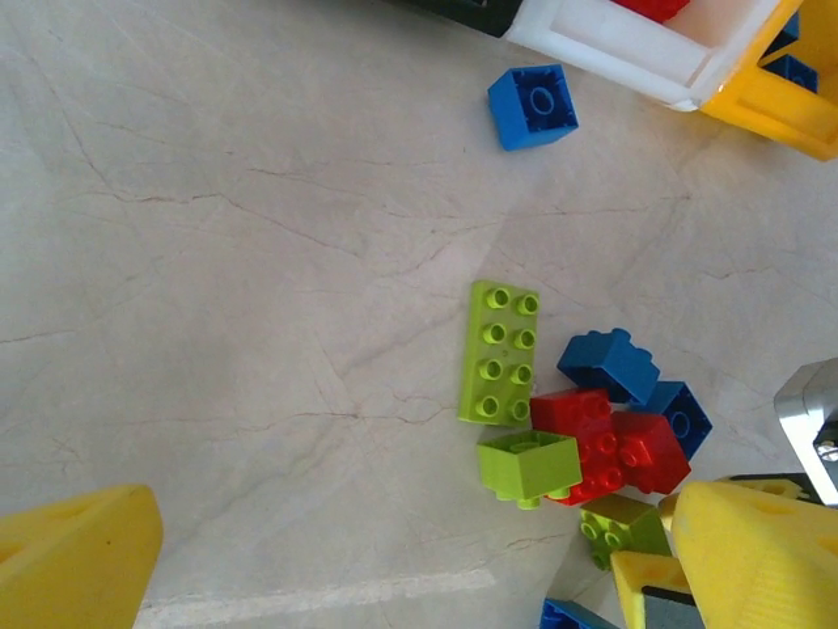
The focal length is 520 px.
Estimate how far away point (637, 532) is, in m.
0.23
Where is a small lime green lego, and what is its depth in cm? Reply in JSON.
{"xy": [495, 389], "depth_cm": 22.8}
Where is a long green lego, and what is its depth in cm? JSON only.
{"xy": [618, 523], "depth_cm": 22.8}
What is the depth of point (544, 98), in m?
0.24
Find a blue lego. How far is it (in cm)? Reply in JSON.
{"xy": [530, 104], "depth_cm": 23.6}
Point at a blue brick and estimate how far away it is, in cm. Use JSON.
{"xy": [671, 400], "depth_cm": 25.1}
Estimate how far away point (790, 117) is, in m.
0.29
